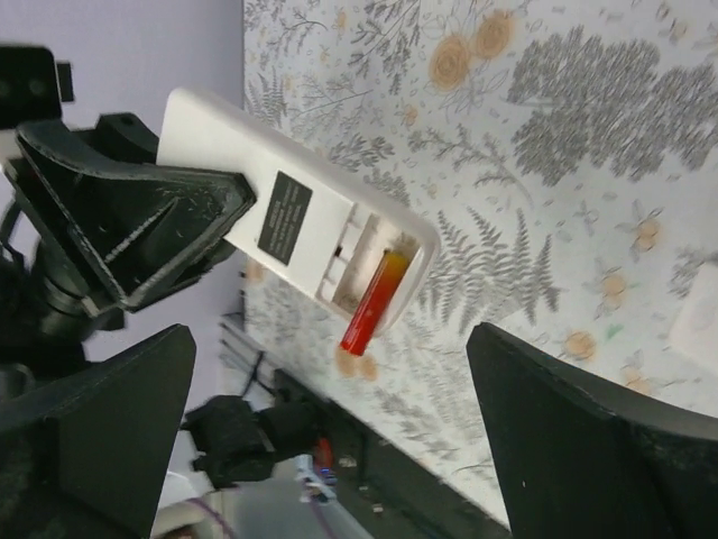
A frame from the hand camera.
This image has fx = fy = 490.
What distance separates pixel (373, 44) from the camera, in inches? Approximately 17.0 inches
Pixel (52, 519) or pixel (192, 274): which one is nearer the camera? Pixel (52, 519)
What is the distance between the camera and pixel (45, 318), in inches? Approximately 10.9 inches
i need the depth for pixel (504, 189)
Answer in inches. Approximately 13.3 inches
